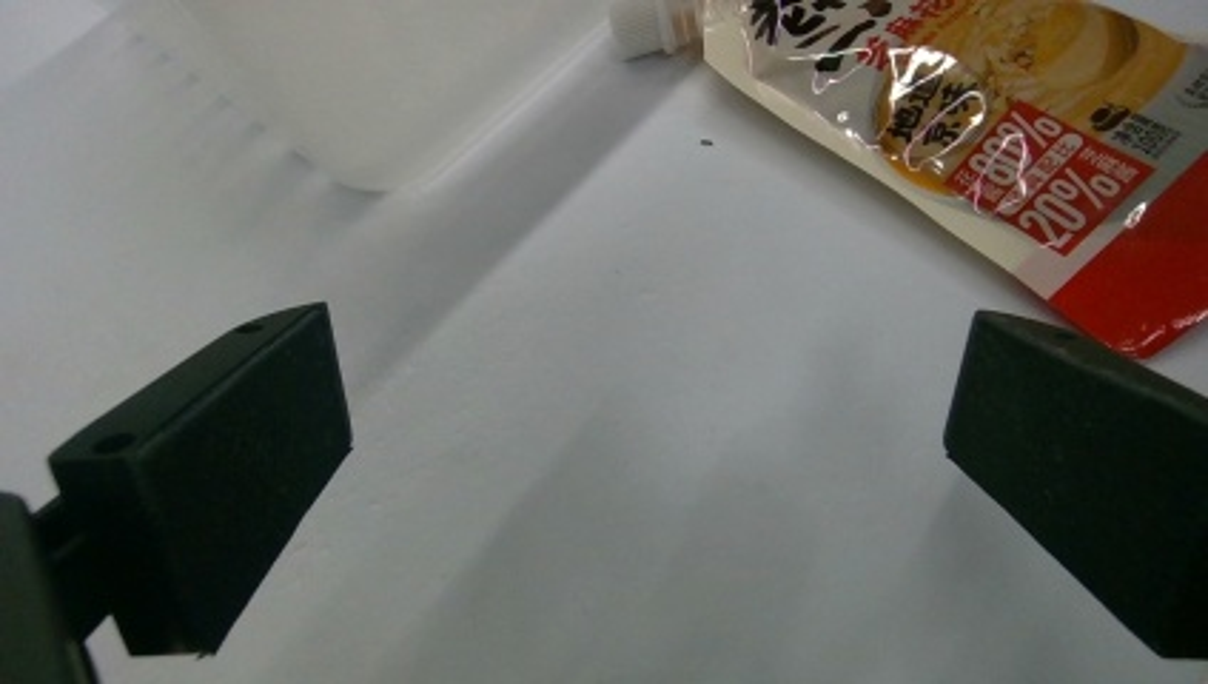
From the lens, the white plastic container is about 6.2 inches away.
